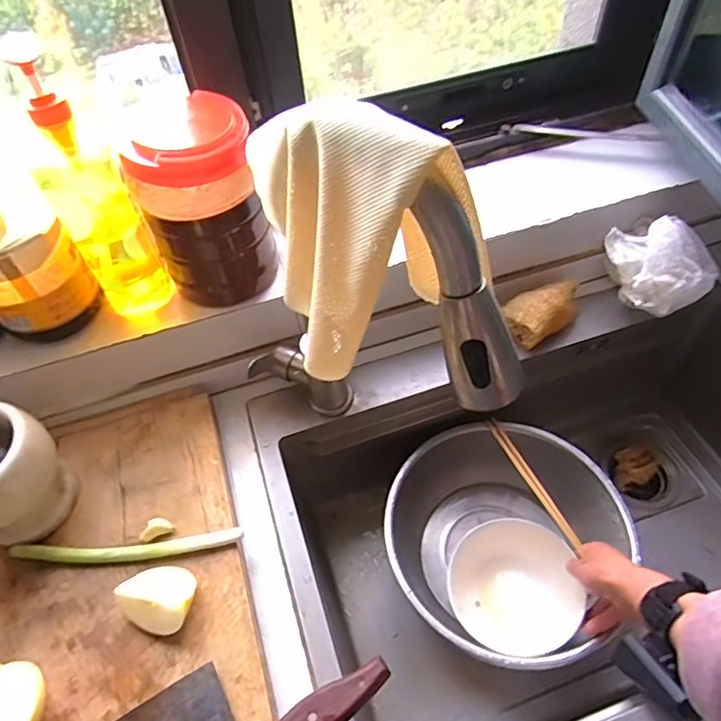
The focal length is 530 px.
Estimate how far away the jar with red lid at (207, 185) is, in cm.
56.5
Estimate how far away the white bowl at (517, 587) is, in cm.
67.2
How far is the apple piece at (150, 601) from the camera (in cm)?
48.5
